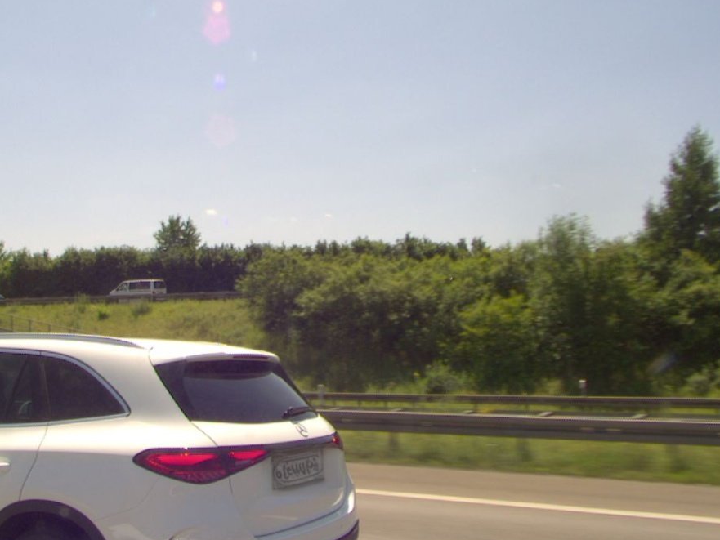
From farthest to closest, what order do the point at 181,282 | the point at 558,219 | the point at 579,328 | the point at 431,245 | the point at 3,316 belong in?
1. the point at 181,282
2. the point at 431,245
3. the point at 3,316
4. the point at 579,328
5. the point at 558,219

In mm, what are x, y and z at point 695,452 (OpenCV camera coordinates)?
(4663, 2529, 12149)

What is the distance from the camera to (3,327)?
170ft

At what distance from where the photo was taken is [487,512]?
334 inches

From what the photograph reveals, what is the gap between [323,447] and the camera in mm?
3129

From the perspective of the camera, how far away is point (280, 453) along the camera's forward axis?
311 cm

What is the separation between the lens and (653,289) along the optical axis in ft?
116

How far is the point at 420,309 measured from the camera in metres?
39.1

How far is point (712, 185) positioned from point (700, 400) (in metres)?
9.70

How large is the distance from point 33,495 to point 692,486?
9.30m

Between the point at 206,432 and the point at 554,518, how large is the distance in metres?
5.90

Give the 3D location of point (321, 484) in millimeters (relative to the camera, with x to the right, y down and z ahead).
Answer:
(-147, 785, 3025)

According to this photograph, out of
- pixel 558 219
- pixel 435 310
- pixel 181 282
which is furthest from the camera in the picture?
pixel 181 282

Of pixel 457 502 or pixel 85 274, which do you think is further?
pixel 85 274

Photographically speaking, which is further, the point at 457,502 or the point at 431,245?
the point at 431,245

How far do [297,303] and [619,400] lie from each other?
17.4 meters

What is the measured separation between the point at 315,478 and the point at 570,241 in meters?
31.8

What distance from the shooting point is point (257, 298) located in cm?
4233

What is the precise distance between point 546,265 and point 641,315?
3995mm

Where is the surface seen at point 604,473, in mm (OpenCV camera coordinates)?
(3241, 2662, 11347)

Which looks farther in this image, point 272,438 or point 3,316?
point 3,316

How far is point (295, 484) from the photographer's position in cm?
303

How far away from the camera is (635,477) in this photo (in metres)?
11.1
